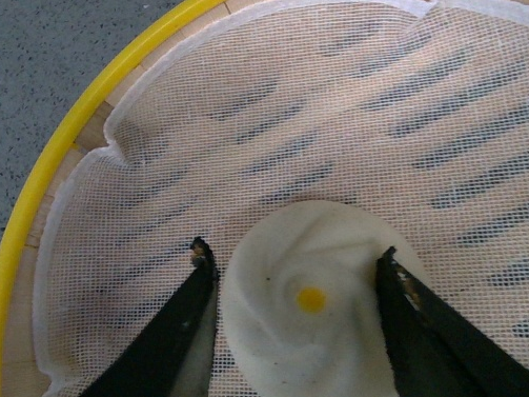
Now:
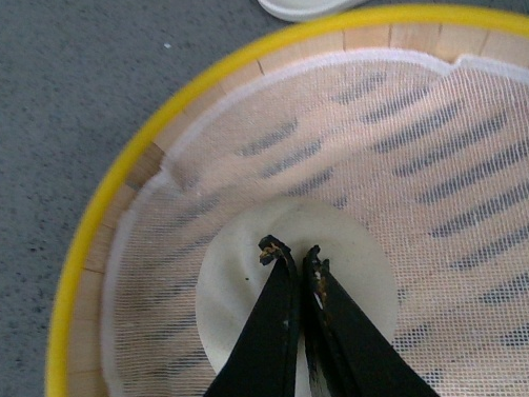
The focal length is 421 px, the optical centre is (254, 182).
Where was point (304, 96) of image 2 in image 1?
[284, 47]
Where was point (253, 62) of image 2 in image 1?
[220, 4]
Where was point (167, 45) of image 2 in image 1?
[146, 6]
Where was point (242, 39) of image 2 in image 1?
out of view
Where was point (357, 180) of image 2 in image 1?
[344, 143]
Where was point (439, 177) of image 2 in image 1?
[441, 137]
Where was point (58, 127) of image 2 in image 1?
[31, 98]
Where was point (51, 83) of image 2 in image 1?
[25, 52]
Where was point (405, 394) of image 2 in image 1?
on the gripper
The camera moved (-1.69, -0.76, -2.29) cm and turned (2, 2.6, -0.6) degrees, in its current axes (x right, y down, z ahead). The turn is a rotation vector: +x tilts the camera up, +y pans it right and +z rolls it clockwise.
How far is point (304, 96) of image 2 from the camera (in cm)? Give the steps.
Match in image 1: (284, 47)
Lens distortion: small
With the camera's turn undone = (284, 47) rotated by (-2, -2.6, 0.6) degrees = (266, 64)
Disparity in x = 266 - 304 = -38 px
Pixels from centre = 266 - 254 = 12 px
Depth = (focal length * move right - pixels from centre * move ahead) / disparity = (421 * (-1.69) - 12 * (-2.29)) / (-38) = (-711.49 - (-27.48)) / (-38) = -684.01 / (-38) = 18.0 cm
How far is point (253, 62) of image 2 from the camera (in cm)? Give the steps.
Match in image 1: (220, 4)
Lens distortion: small
With the camera's turn undone = (220, 4) rotated by (-2, -2.6, 0.6) degrees = (203, 20)
Disparity in x = 203 - 253 = -50 px
Pixels from centre = 203 - 254 = -51 px
Depth = (focal length * move right - pixels from centre * move ahead) / disparity = (421 * (-1.69) - (-51) * (-2.29)) / (-50) = (-711.49 - 116.79) / (-50) = -828.28 / (-50) = 16.6 cm
